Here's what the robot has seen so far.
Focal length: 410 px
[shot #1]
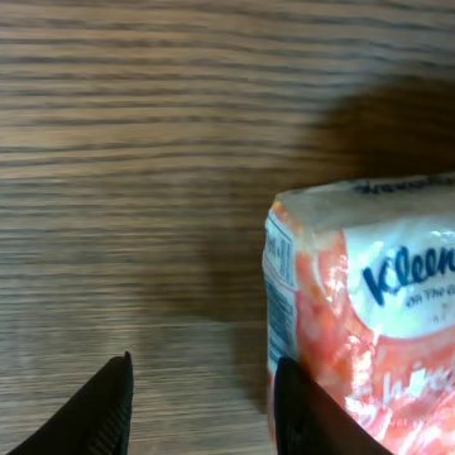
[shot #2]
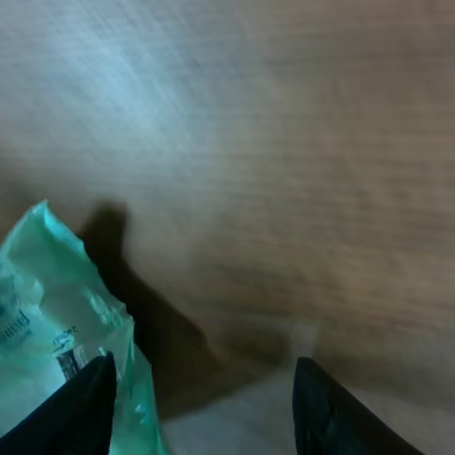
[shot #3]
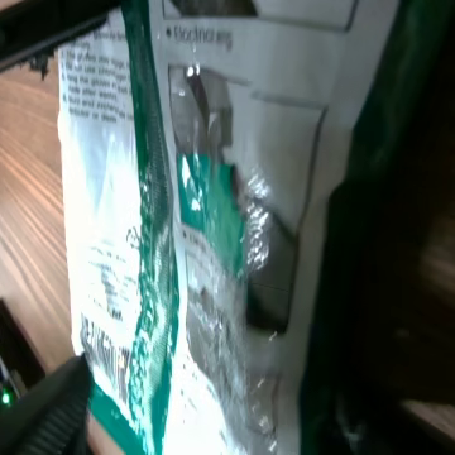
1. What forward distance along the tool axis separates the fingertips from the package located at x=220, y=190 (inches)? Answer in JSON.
{"result_in": 0.3}
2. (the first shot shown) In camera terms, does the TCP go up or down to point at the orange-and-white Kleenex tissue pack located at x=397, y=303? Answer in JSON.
{"result": "up"}
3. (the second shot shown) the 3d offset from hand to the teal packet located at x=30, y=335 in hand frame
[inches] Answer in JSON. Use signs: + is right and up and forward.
{"right_in": -1.7, "up_in": 0.1, "forward_in": 0.4}
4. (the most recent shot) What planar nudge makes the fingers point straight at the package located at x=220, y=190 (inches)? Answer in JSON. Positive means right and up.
{"right_in": 0.1, "up_in": 1.7}
